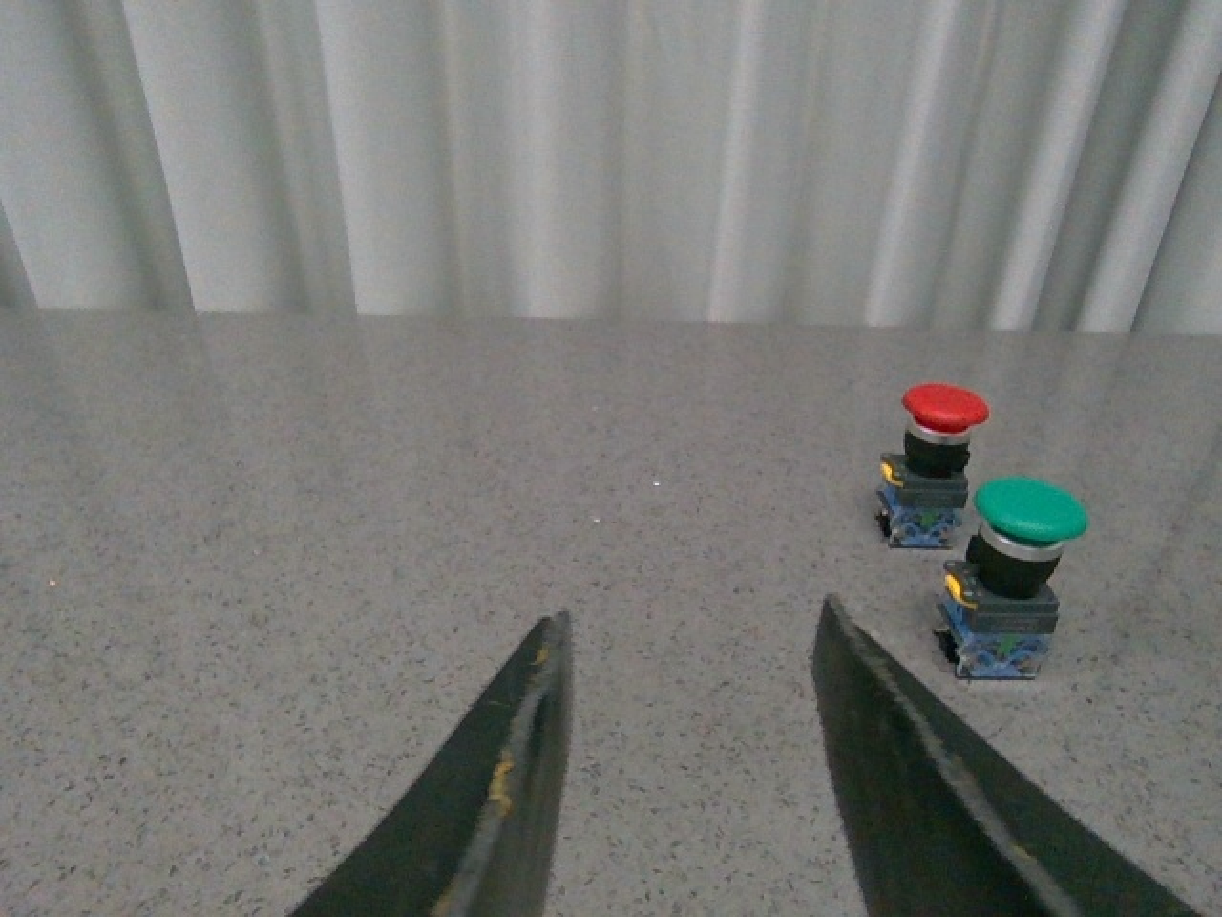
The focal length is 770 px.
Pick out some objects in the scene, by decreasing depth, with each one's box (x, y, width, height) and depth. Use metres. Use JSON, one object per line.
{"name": "red push button", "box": [903, 382, 86, 52], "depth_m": 0.350}
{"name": "green push button", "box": [974, 478, 114, 66], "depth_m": 0.269}

